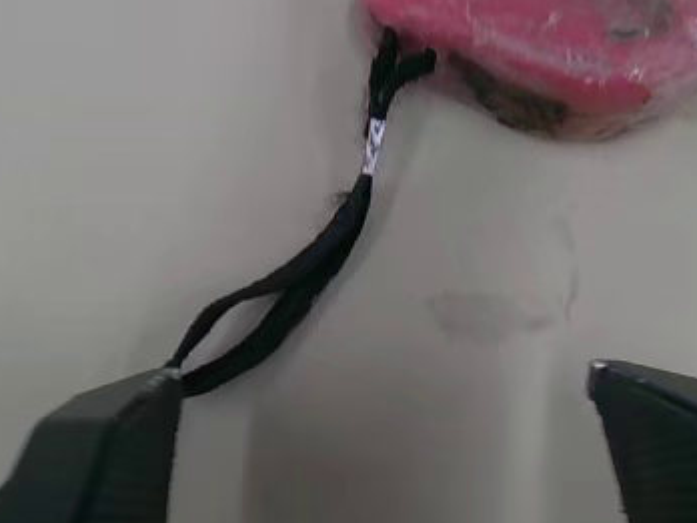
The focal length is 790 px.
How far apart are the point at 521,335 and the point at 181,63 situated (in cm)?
7.3

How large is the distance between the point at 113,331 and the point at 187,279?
0.046ft

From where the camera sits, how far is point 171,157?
129 mm

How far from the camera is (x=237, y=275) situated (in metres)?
0.122

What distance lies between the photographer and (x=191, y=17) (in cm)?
13.9

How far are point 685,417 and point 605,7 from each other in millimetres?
70

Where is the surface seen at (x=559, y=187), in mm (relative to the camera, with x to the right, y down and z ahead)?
(33, -12, 128)

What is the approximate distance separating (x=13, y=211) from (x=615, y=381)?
94 millimetres

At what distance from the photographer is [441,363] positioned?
0.118 metres

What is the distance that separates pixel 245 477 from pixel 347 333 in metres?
0.026

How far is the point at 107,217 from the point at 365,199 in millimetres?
41

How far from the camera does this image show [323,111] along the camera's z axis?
13.3cm

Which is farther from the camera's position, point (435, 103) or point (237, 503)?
point (435, 103)

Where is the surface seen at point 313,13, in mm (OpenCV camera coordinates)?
(-6, -43, 139)

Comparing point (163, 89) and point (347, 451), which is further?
point (163, 89)

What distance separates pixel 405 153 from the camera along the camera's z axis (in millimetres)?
130

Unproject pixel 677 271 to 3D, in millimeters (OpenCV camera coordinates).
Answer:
(51, 2, 124)

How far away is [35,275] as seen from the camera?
0.121 meters

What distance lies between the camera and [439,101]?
134 millimetres

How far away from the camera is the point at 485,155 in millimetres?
130
